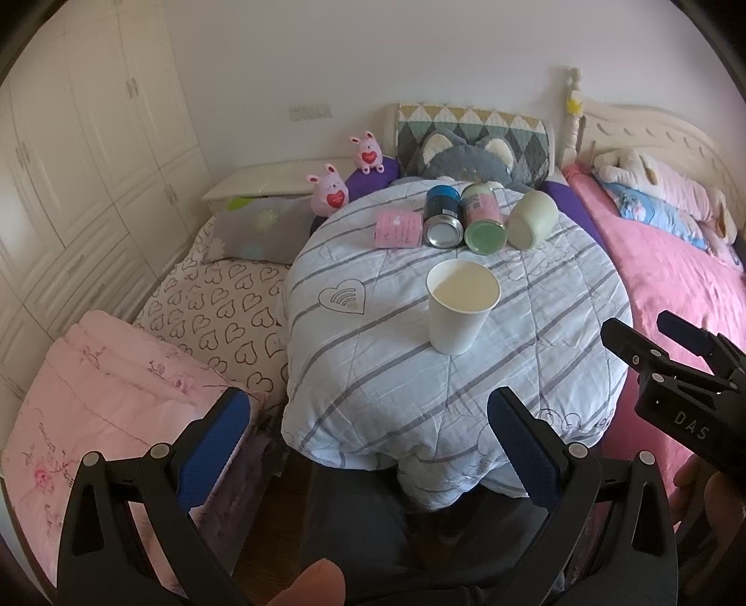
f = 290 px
foreground pick, the white paper cup at <462, 289> vs the blue can at <444, 211> - the white paper cup
point-to-point distance the blue can at <444, 211>–the white paper cup at <462, 289> - 7 inches
which nearer the pink cup at <397, 228> vs the striped white cover at <374, 398> - the striped white cover
